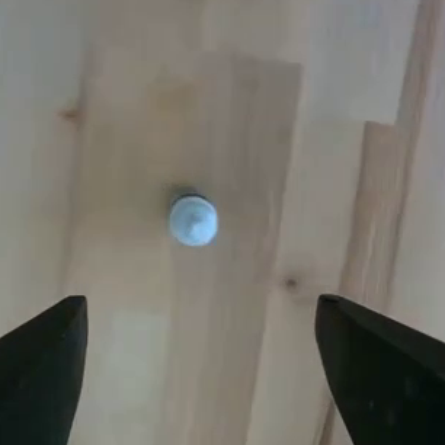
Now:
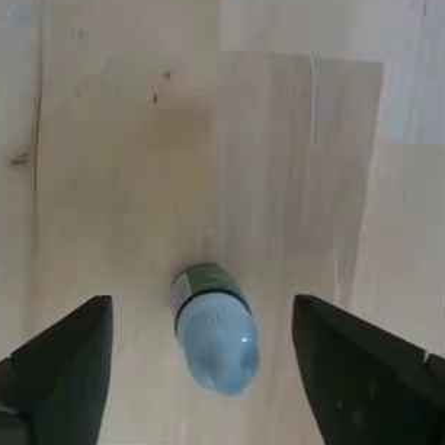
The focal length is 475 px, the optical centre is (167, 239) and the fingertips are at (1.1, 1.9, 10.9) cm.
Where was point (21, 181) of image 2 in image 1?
[71, 128]
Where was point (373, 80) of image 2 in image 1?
[294, 76]
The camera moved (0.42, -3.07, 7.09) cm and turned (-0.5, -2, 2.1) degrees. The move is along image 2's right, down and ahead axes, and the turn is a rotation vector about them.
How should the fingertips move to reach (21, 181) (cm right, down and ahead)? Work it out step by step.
Same point in image 1: (71, 128)
Lens distortion: small
Without the rotation = (71, 128) rotated by (0.5, 2, -2.1) degrees = (84, 128)
Shift in x = 84 - 21 = 63 px
Pixels from centre = 84 - 167 = -83 px
Depth = (focal length * move right - pixels from centre * move ahead) / shift = (475 * 0.42 - (-83) * 7.09) / 63 = (199.5 - (-588.47)) / 63 = 787.97 / 63 = 12.5 cm
Right of the camera = (x - centre x) * depth / focal length = (21 - 167) * 12.5 / 475 = -3.8 cm
Down from the camera = (y - centre y) * depth / focal length = (181 - 239) * 12.5 / 475 = -1.5 cm
Offset = (right, down, depth) - fingertips = (-3.8, -1.5, 12.5) - (1.1, 1.9, 10.9) = (-4.9, -3.4, 1.6) cm
Is that point where the fingertips would close? no
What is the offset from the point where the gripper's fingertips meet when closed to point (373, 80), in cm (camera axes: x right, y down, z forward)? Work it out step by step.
Same point in image 1: (294, 76)
Lens distortion: small
Without the rotation = (294, 76) rotated by (0.5, 2, -2.1) degrees = (306, 65)
Shift in x = 306 - 373 = -67 px
Pixels from centre = 306 - 167 = 139 px
Depth = (focal length * move right - pixels from centre * move ahead) / shift = (475 * 0.42 - 139 * 7.09) / (-67) = (199.5 - 985.51) / (-67) = -786.01 / (-67) = 11.7 cm
Right of the camera = (x - centre x) * depth / focal length = (373 - 167) * 11.7 / 475 = 5.1 cm
Down from the camera = (y - centre y) * depth / focal length = (80 - 239) * 11.7 / 475 = -3.9 cm
Offset = (right, down, depth) - fingertips = (5.1, -3.9, 11.7) - (1.1, 1.9, 10.9) = (4.0, -5.8, 0.8) cm
Is that point where the fingertips would close? no
